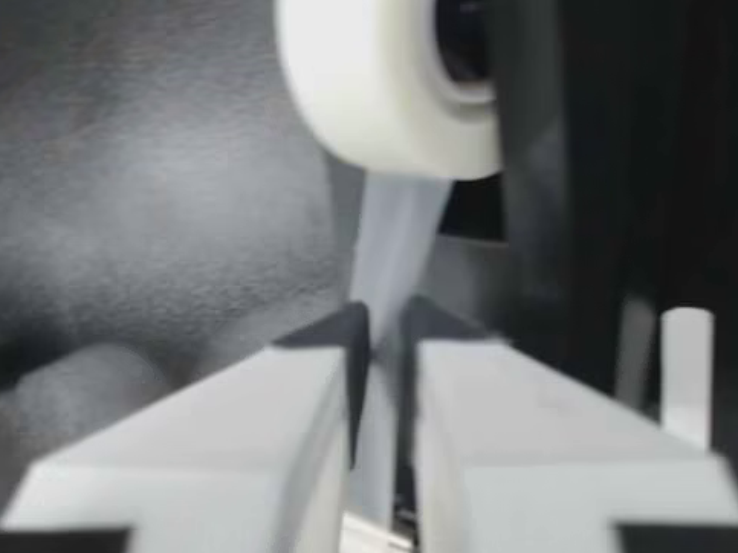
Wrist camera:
In this image, the depth of the white roll seen at column 385, row 58 is roughly 138 millimetres.
Between pixel column 677, row 266 and pixel column 233, row 148, the one more in the foreground is pixel column 677, row 266.
Of pixel column 428, row 148 and pixel column 688, row 318, the more remote from the camera is pixel column 688, row 318.
Pixel column 260, row 312 sits 271 millimetres from the camera.
In camera coordinates, pixel column 673, row 413 has a depth of 193 millimetres.
Pixel column 734, row 173 is at a depth of 174 millimetres.
